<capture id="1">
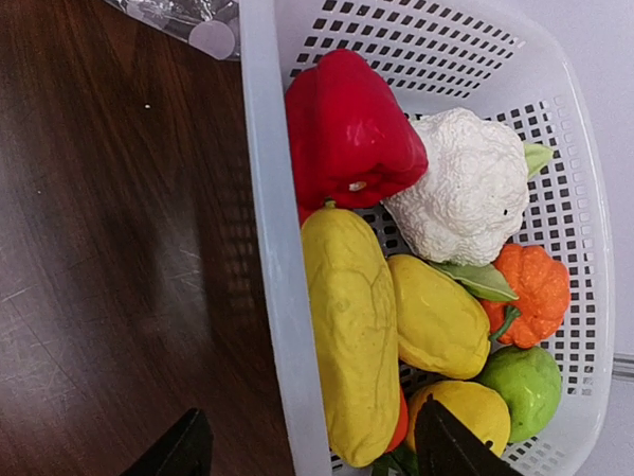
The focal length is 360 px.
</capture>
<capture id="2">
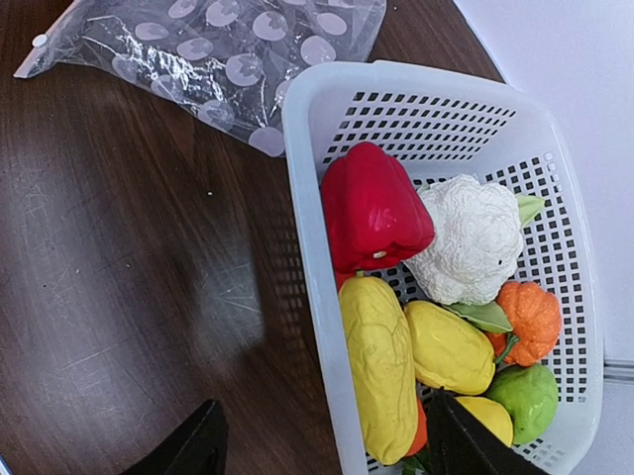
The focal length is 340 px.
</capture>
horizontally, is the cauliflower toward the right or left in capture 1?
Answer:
right
